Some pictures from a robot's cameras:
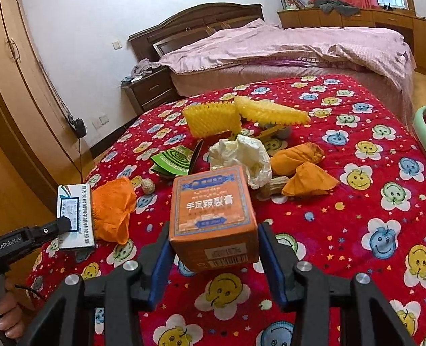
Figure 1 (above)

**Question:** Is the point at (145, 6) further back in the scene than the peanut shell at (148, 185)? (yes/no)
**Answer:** yes

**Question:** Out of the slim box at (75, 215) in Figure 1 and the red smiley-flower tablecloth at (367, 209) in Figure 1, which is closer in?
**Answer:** red smiley-flower tablecloth

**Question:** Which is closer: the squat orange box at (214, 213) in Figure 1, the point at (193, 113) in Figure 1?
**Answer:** squat orange box at (214, 213) in Figure 1

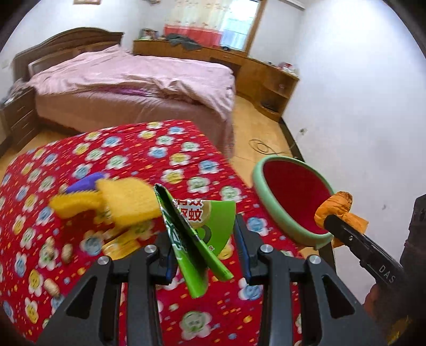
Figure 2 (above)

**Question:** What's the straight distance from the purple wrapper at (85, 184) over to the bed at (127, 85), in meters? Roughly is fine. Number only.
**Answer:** 0.89

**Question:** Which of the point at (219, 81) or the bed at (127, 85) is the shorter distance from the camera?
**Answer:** bed at (127, 85)

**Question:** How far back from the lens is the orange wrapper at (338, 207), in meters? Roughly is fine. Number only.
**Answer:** 0.14

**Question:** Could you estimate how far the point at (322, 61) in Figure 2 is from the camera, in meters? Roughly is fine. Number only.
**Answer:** 1.20

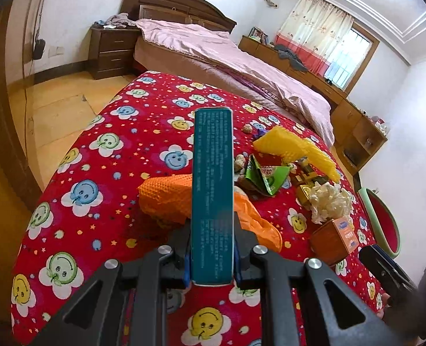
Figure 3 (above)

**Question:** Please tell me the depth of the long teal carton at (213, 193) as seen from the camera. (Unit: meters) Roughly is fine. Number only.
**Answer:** 0.08

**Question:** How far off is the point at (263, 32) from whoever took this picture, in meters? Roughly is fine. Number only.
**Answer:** 2.82

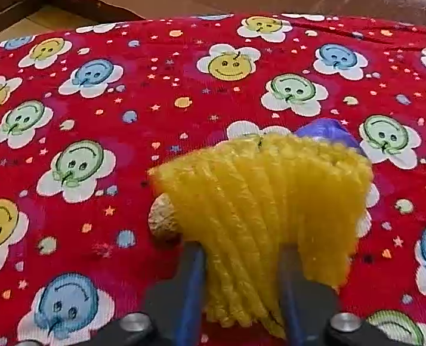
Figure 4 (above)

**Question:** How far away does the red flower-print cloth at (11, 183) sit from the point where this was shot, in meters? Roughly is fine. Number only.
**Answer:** 0.17

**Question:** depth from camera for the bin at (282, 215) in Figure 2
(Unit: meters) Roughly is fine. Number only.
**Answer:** 0.25

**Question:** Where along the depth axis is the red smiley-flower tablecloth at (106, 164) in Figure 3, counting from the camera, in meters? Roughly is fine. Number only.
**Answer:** 0.17

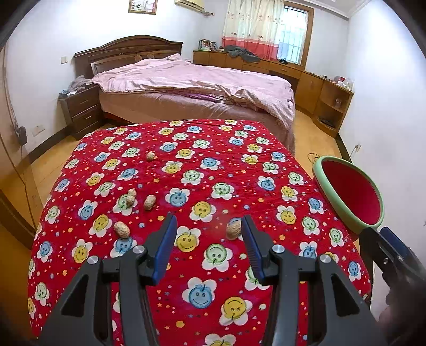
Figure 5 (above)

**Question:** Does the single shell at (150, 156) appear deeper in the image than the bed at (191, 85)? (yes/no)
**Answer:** no

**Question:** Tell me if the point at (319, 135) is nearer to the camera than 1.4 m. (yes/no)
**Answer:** no

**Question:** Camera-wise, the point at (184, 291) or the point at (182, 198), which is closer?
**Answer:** point at (184, 291)

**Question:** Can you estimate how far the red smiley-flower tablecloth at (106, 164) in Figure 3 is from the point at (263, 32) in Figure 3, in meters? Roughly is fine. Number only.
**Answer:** 4.17

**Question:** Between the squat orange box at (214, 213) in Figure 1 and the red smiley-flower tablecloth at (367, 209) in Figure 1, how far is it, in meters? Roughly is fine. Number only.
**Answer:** 0.14

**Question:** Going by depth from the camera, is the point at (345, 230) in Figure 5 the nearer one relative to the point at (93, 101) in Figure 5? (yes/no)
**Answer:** yes

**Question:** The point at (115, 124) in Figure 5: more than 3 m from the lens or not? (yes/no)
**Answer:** no

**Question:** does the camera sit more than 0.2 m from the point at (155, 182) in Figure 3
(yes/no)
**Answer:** no

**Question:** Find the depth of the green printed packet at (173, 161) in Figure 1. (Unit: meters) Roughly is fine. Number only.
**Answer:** 0.27

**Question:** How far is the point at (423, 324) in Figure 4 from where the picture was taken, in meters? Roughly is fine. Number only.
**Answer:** 0.12

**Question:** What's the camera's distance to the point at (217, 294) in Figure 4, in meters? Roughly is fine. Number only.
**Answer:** 0.12

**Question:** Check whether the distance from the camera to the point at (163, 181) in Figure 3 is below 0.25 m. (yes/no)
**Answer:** yes

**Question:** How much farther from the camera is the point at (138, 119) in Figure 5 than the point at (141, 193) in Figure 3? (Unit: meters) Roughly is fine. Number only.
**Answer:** 1.12

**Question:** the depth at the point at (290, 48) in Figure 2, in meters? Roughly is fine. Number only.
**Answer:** 2.15

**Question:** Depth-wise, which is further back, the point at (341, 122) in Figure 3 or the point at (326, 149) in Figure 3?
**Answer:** point at (341, 122) in Figure 3

